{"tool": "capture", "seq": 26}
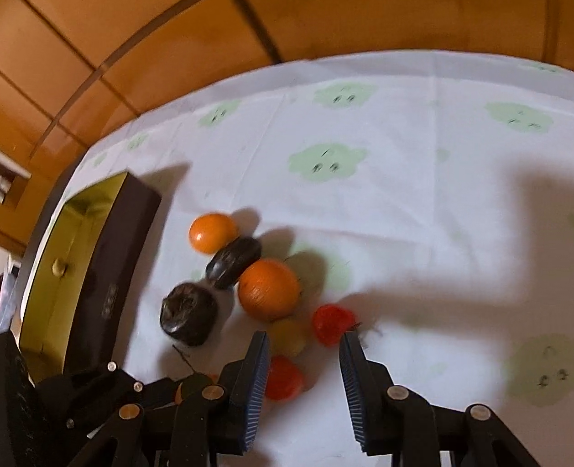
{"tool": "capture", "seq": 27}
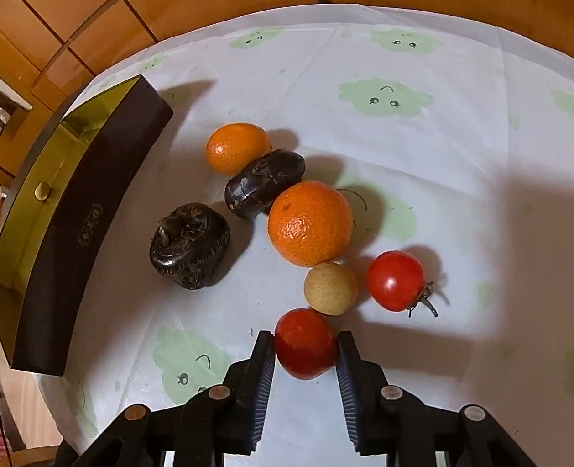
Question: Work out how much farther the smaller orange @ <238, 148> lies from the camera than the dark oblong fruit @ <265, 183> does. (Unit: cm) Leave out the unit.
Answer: 2.6

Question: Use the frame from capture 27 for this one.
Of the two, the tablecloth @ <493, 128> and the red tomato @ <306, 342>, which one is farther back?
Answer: tablecloth

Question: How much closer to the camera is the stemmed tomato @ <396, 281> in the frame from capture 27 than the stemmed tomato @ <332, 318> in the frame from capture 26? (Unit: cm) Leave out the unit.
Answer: 4.2

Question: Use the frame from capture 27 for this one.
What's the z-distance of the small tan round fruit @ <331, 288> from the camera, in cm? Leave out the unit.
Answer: 11.4

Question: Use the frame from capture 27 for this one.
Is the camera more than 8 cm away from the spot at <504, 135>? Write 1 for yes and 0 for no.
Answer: 1

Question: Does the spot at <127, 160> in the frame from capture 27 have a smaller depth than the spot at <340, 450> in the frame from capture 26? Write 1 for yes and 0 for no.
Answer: 0

